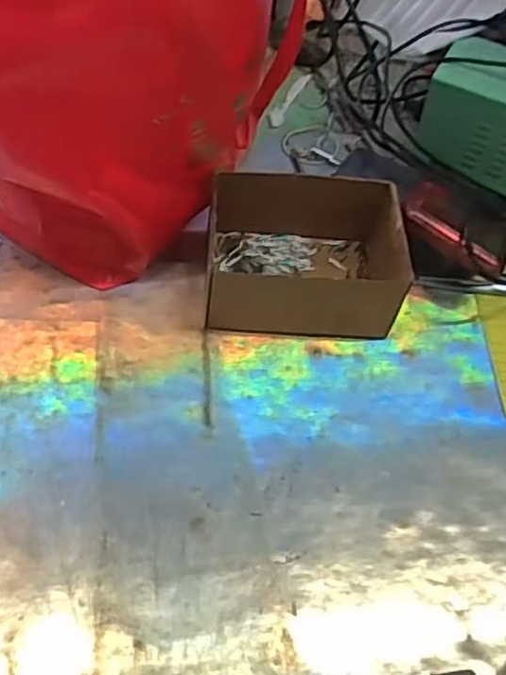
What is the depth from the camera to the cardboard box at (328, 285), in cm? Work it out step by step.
Edge pixels: (207, 254), (410, 254)
Actual span across the view ≈ 17.0 cm
Span in pixels = 410 − 207 = 203 px
Focal length ≈ 690 px
Depth = focal length × actual span / span in pixels = 690 × 17.0 / 203 = 57.8 cm
